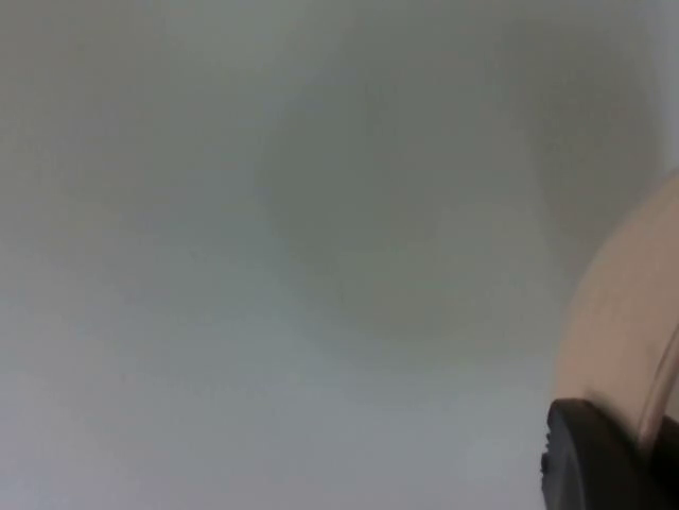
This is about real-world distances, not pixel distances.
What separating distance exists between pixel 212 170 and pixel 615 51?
0.492ft

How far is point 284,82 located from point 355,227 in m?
0.06

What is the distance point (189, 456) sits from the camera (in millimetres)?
235

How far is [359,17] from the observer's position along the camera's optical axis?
0.22 metres

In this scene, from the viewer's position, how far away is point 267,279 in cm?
22.9

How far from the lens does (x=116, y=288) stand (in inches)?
8.72

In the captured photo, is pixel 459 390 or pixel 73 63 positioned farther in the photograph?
pixel 459 390

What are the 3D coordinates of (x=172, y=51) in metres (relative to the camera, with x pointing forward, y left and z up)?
(0.213, 0.056, 0.070)

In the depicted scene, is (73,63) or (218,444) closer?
(73,63)

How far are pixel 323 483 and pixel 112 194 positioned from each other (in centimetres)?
12.8

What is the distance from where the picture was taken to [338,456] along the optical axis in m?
0.24

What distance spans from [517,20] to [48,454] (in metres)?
0.22

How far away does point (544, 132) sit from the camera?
0.24 meters

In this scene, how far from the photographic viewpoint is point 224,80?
21.7cm

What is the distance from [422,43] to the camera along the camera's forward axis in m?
0.23

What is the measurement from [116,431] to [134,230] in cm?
7.1

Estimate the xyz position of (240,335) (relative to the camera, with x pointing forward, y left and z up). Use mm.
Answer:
(231, 37, -24)

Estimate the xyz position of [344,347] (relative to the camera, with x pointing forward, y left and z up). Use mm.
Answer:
(238, 0, -30)

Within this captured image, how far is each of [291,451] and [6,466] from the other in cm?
9.7

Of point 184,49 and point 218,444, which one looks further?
point 218,444

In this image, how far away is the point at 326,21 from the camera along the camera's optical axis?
21.9 cm
